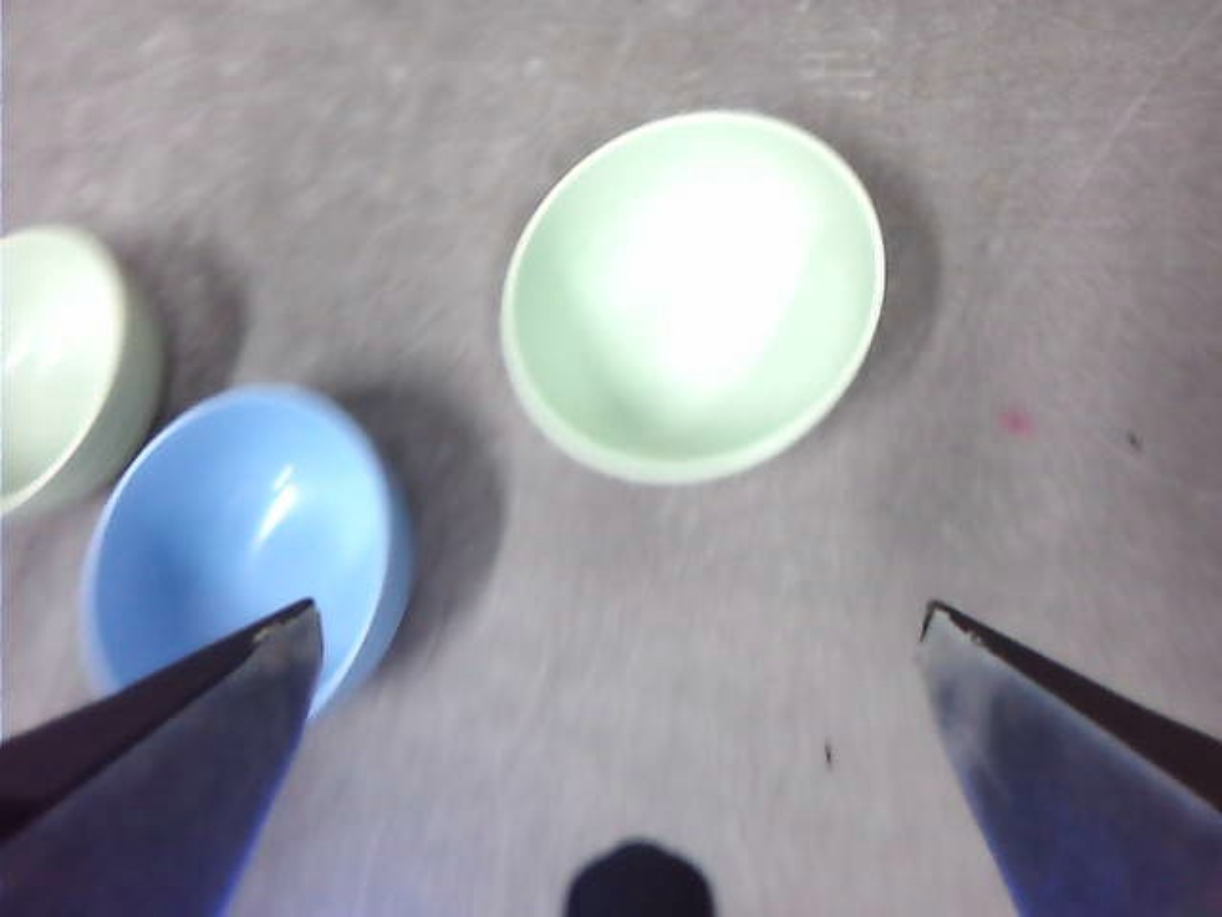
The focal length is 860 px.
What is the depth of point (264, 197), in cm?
44.5
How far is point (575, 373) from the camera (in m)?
0.341
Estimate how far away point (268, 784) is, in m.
0.099
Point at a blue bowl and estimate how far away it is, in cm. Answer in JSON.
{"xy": [260, 505], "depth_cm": 38.7}
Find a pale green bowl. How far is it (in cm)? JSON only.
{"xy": [694, 285], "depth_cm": 36.0}
